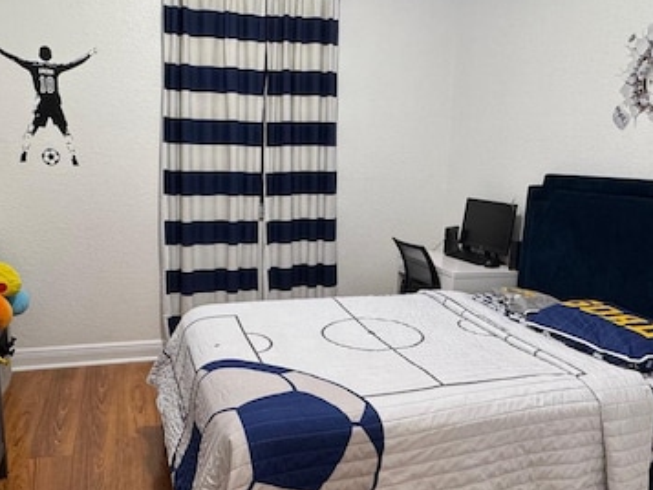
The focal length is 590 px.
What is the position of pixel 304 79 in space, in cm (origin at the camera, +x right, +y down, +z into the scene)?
(-14, -103, 371)

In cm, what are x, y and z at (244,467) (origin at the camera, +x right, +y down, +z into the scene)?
(-21, 56, 145)

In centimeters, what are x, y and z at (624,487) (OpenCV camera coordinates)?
(92, 75, 180)

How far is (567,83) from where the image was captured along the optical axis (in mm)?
3044

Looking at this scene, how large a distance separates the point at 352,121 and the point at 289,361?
7.56 feet

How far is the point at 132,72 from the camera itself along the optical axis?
136 inches

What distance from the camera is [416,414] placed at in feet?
5.36

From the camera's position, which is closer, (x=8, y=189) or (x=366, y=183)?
(x=8, y=189)

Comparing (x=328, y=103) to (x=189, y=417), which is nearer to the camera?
(x=189, y=417)

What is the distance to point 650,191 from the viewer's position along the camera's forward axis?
253cm

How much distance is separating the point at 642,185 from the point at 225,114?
2286 mm

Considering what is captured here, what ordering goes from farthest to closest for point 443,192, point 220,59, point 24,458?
point 443,192 > point 220,59 > point 24,458

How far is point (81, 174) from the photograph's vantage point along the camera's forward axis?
11.3 ft

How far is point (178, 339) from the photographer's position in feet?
7.89

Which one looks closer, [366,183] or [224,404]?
[224,404]

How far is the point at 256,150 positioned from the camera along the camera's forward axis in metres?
3.68

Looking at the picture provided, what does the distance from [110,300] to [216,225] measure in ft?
2.63

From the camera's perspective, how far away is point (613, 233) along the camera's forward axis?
2.68 metres

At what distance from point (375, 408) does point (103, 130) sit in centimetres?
259

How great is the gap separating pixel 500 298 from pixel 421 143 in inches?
61.5

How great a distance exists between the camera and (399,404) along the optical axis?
5.44 feet

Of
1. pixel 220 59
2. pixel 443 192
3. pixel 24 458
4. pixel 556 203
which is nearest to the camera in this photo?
pixel 24 458

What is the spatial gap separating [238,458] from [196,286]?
2.32 metres
